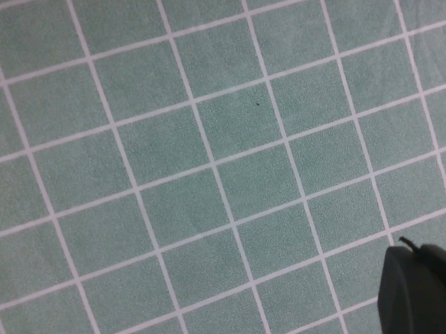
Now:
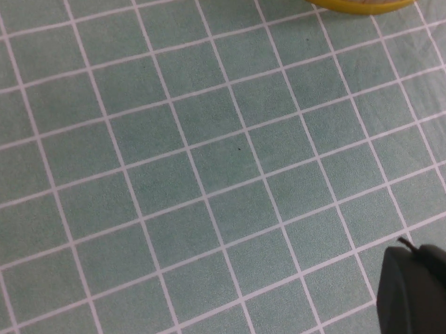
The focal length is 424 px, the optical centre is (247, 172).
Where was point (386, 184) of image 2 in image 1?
[436, 152]
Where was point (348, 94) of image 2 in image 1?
[402, 32]
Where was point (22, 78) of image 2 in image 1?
out of view
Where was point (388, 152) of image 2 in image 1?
[443, 112]
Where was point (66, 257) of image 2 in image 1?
[47, 232]
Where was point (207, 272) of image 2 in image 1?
[214, 252]
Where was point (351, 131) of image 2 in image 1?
[401, 83]
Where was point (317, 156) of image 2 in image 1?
[354, 115]
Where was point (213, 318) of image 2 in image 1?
[218, 303]
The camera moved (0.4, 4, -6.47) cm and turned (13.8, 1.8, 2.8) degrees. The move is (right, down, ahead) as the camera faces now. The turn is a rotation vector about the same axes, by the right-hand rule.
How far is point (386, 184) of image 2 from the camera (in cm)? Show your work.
Match in image 1: (436, 152)
Lens distortion: small
Without the rotation = (436, 152) rotated by (-13.8, -1.8, -2.8) degrees = (424, 246)
Shift in y = 246 - 184 = 62 px
Pixels from centre = 246 - 172 = 74 px
Depth = (focal length * move down - pixels from centre * move ahead) / shift = (424 * 4 - 74 * (-6.47)) / 62 = (1696 - (-478.78)) / 62 = 2174.78 / 62 = 35.1 cm
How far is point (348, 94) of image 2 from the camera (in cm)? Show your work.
Match in image 1: (402, 32)
Lens distortion: small
Without the rotation = (402, 32) rotated by (-13.8, -1.8, -2.8) degrees = (376, 133)
Shift in y = 133 - 94 = 39 px
Pixels from centre = 133 - 172 = -39 px
Depth = (focal length * move down - pixels from centre * move ahead) / shift = (424 * 4 - (-39) * (-6.47)) / 39 = (1696 - 252.33) / 39 = 1443.67 / 39 = 37.0 cm
